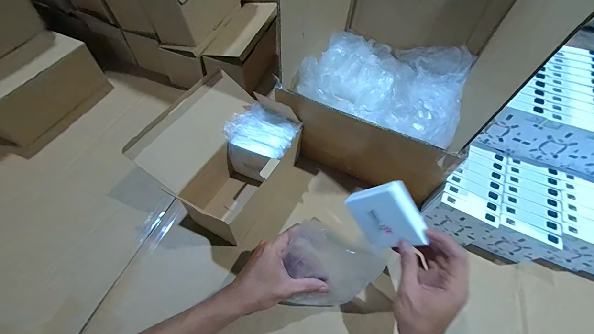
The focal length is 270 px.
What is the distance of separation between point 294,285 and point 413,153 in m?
0.254

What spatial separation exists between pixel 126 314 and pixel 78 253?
0.137 meters

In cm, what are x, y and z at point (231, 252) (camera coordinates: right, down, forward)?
(-10.6, 13.9, 44.1)

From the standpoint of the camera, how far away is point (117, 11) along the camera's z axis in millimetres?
553

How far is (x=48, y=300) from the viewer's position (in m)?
0.394

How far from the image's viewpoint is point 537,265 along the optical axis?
46.2 centimetres

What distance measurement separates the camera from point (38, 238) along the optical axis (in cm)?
45.0

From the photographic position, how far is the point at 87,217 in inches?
18.49

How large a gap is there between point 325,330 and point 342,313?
0.035 m

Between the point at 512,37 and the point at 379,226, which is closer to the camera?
the point at 379,226

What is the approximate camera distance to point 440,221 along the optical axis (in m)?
0.455

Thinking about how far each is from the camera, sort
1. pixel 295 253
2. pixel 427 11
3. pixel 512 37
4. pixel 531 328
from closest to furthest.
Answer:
pixel 295 253 < pixel 531 328 < pixel 512 37 < pixel 427 11

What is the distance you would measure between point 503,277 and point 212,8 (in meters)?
0.728

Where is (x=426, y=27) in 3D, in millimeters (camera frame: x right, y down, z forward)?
(262, -284, 554)

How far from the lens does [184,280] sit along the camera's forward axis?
41.9 cm

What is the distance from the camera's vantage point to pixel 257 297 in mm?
344

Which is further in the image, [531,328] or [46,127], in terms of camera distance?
[46,127]

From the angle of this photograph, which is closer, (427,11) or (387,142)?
(387,142)

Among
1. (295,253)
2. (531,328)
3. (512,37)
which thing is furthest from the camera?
(512,37)

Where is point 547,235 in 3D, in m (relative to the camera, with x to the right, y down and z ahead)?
(0.363, 0.099, 0.396)

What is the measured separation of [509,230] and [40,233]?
74.5cm

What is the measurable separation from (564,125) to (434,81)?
239mm

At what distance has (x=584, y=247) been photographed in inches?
16.06
